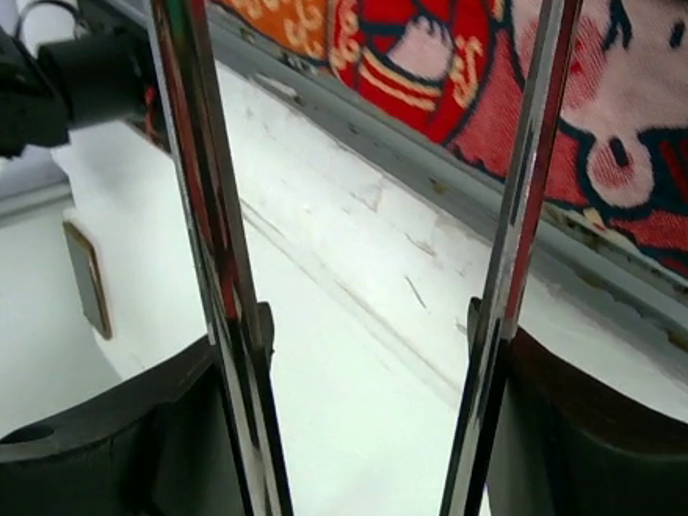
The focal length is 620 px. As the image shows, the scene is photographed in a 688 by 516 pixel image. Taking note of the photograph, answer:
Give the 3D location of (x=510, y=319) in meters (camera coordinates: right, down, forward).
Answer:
(0.031, 0.011, 0.115)

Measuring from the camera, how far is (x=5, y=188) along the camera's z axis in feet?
2.416

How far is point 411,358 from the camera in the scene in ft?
1.101

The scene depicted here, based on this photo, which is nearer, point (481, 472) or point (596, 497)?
point (596, 497)

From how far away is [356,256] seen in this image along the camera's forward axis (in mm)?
339

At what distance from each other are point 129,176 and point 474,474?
21.23 inches

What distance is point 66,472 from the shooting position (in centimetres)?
5.5

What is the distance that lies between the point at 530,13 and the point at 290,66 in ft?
0.525

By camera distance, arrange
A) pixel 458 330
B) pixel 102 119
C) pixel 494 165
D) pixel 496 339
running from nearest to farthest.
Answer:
1. pixel 496 339
2. pixel 494 165
3. pixel 458 330
4. pixel 102 119

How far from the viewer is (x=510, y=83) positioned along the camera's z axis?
0.203 m

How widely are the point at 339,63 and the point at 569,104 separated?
113mm

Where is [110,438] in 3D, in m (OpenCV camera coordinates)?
(-0.027, 0.021, 0.074)

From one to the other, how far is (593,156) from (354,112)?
12.7 cm

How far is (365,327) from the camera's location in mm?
361

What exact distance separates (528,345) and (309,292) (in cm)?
29.7

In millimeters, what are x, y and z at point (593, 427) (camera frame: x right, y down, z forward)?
(30, 20, 73)

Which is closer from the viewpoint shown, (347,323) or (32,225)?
(347,323)

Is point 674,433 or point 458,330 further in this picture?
point 458,330

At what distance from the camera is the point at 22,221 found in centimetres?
75.7

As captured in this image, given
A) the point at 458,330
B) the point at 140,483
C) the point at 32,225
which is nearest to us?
the point at 140,483

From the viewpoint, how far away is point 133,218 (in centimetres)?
62.6

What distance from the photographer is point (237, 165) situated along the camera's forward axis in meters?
0.410
